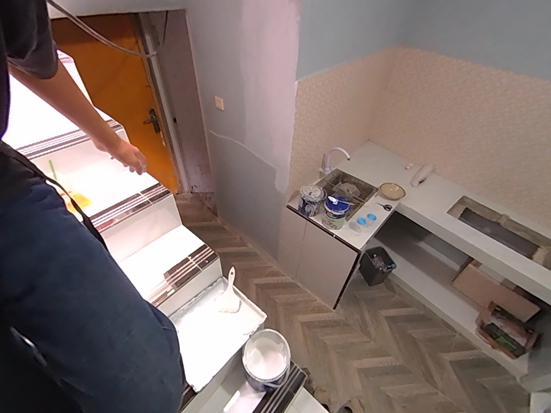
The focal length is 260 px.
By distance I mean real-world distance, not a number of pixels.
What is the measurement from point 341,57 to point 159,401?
5.169ft

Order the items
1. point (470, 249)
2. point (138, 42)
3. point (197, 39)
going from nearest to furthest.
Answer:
point (197, 39)
point (470, 249)
point (138, 42)

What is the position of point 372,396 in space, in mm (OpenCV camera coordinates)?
(710, 1397, 1872)

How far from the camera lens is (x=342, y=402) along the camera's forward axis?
177.6 cm

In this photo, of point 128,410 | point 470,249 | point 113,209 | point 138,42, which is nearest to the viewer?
point 128,410

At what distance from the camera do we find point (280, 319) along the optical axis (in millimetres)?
2191

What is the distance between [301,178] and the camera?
6.586ft

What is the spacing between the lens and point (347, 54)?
4.460ft

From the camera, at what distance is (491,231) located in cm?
223.2

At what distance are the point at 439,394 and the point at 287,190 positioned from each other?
6.163 feet

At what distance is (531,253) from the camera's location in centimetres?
202.9

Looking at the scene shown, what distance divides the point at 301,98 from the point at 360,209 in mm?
1024

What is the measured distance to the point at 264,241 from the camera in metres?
2.64

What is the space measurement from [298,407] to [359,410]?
0.82 meters

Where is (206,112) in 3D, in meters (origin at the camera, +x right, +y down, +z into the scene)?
(-0.554, -0.755, 2.046)

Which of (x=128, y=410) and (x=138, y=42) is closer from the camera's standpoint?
(x=128, y=410)

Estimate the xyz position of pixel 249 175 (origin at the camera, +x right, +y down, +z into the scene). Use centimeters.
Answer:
(-21.2, -25.4, 211.5)

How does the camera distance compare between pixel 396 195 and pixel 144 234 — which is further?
pixel 396 195

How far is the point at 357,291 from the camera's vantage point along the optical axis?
245.4 cm

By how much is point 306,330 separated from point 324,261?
0.63m

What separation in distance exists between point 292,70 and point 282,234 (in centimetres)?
134.7

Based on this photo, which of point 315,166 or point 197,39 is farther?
point 315,166

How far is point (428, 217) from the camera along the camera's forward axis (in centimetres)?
203.0
